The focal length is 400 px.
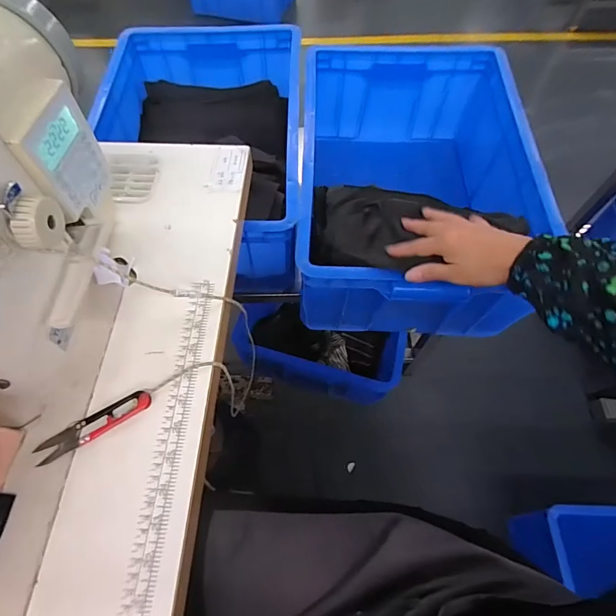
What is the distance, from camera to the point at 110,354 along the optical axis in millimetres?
383

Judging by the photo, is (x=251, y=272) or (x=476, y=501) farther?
(x=476, y=501)

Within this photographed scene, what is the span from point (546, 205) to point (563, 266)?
0.852 feet

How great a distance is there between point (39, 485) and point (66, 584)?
0.269 feet

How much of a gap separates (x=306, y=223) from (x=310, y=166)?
0.11 metres

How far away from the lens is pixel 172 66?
2.648 feet

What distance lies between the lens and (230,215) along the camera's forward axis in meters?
0.46

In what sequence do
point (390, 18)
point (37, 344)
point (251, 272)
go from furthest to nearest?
point (390, 18)
point (251, 272)
point (37, 344)

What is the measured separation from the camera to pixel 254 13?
6.346 ft

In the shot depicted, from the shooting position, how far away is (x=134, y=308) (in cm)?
40.5

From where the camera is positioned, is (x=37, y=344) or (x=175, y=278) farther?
(x=175, y=278)

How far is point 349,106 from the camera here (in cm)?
82.5

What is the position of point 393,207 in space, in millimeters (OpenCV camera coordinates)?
(112, -135, 538)

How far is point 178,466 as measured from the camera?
0.34m

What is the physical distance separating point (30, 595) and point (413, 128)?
3.118 ft

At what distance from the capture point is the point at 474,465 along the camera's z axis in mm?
1035

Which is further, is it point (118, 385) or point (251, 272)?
point (251, 272)

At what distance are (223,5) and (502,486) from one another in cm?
230.6

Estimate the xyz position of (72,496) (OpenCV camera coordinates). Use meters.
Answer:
(-0.200, 0.159, 0.322)

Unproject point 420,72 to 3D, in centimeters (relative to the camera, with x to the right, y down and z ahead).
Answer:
(21.2, -45.1, 77.1)

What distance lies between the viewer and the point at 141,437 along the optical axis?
342mm

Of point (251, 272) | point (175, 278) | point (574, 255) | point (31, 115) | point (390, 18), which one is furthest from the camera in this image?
point (390, 18)

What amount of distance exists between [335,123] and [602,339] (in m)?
0.68
